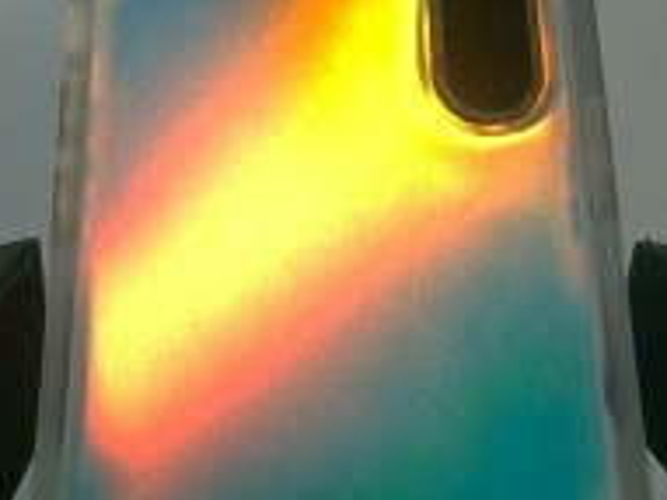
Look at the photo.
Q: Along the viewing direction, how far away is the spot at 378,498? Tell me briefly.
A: Depth: 8.2 centimetres.
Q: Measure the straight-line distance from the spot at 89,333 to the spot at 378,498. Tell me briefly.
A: Estimated: 3.7 centimetres.
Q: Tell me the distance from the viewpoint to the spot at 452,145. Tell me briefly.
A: It's 9.5 centimetres away.
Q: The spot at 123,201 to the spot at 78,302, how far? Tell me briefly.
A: 1.3 centimetres
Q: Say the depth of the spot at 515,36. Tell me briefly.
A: Estimated at 9.9 centimetres.
